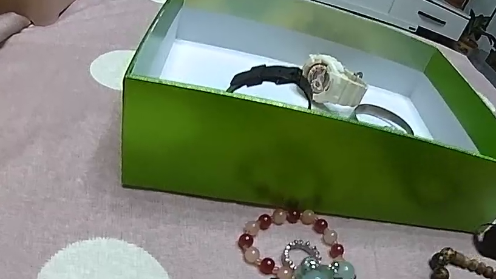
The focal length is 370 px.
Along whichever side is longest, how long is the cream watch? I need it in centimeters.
6.1
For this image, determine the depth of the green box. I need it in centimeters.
18.4
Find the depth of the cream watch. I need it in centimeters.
31.1
